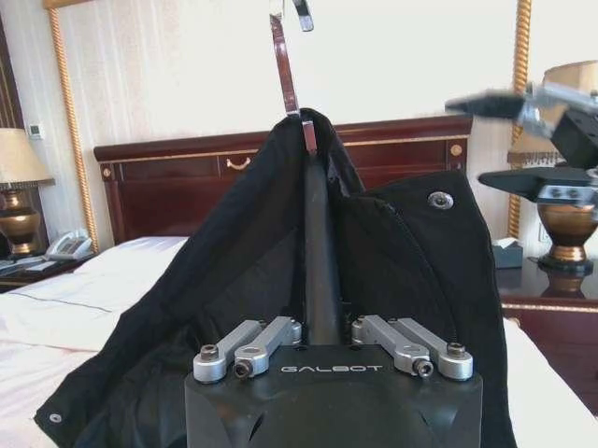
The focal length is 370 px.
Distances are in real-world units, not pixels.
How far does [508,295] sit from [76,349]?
4.363 ft

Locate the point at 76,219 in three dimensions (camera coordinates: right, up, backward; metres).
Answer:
(-1.415, 0.058, -2.294)

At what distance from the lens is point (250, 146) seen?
1821 mm

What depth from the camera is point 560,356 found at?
117.7 centimetres

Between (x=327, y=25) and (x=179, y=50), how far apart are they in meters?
0.77

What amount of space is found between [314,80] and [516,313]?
1288 millimetres

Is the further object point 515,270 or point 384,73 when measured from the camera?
point 384,73

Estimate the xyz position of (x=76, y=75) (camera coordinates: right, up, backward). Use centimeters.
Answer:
(-128.2, 87.7, -207.4)

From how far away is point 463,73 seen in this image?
156.6 centimetres

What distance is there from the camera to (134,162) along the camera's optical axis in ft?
6.65

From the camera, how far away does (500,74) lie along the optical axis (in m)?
1.53

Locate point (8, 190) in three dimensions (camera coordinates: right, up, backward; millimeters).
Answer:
(-1656, 216, -2063)

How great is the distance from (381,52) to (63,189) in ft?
6.65

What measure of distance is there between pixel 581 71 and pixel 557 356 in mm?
930

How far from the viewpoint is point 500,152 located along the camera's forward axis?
62.61 inches

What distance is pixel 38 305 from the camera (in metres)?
1.18

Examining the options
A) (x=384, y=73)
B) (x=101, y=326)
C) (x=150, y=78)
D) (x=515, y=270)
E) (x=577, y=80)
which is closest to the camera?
(x=101, y=326)

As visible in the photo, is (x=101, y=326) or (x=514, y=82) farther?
(x=514, y=82)

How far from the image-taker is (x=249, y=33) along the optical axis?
5.805 ft

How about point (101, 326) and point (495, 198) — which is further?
point (495, 198)

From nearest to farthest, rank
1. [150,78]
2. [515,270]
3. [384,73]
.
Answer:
[515,270]
[384,73]
[150,78]

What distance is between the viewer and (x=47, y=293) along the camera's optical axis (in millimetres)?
1285

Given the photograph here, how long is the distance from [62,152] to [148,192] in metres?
0.67
